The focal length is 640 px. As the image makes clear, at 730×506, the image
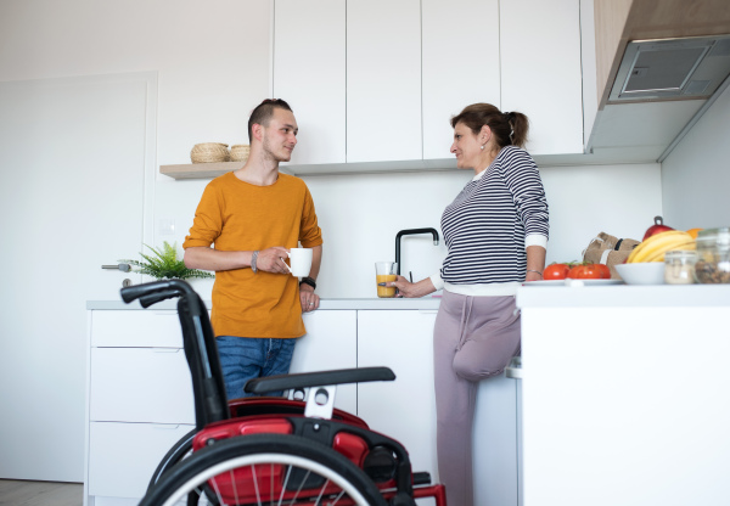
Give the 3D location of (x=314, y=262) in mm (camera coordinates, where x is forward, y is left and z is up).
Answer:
(2449, 194, -35)

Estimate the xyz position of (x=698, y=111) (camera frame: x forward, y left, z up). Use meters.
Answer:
(2.06, -1.08, 0.46)

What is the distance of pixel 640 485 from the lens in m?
0.98

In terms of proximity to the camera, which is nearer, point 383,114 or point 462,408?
point 462,408

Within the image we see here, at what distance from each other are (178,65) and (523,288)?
2.77m

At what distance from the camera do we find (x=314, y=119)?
110 inches

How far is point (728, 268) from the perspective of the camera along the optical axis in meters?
1.03

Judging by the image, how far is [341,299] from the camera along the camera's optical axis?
7.86ft

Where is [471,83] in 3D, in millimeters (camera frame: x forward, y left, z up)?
(2676, -448, 714)

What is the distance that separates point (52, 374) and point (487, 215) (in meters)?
2.49

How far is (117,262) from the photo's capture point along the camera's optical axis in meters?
3.26

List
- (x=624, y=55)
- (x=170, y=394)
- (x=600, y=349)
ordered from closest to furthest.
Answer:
(x=600, y=349) < (x=624, y=55) < (x=170, y=394)

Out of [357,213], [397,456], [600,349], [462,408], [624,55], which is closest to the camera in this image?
[600,349]

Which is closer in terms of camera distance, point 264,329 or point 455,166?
point 264,329

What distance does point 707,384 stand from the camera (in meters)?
0.98

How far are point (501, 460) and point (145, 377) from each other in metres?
1.38

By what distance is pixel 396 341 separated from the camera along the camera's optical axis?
2.36 metres

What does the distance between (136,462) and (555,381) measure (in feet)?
6.43

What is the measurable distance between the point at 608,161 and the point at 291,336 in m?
1.61

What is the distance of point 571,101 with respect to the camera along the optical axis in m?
2.59

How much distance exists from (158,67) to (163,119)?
0.96 ft

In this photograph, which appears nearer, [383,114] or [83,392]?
[383,114]

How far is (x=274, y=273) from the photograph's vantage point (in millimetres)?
2121
